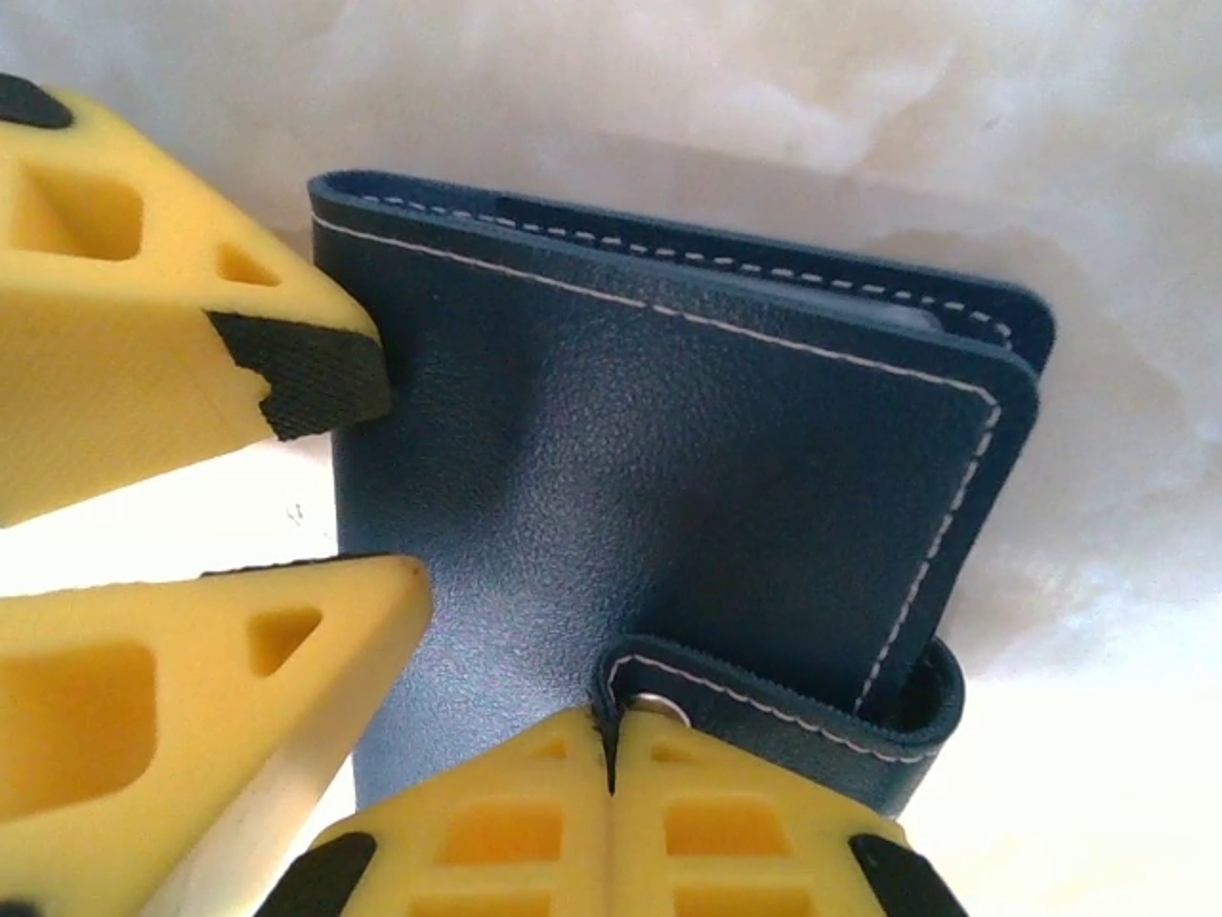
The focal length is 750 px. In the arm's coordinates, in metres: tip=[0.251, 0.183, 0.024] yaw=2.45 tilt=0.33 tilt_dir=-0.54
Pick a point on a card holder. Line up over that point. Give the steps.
Card holder: at (732, 449)
Spot straight below the gripper: (656, 651)
Error right in the image ~ 0.010 m
Error up in the image ~ 0.042 m
Image right, in the arm's axes = (cos(yaw), sin(yaw)) = (cos(2.45), sin(2.45)) = (-0.770, 0.638)
Image up, in the arm's axes = (-sin(yaw), cos(yaw)) = (-0.638, -0.770)
Move = error right * image right + error up * image up = 0.010 * (-0.770, 0.638) + 0.042 * (-0.638, -0.770) = (-0.034, -0.026) m
New position = tip + move = (0.251, 0.183) + (-0.034, -0.026) = (0.217, 0.157) m
Length of the move = sqrt((-0.034)**2 + (-0.026)**2) = 0.043 m
Already lined up (within 0.02 m)? 0.043 >= 0.02, so no
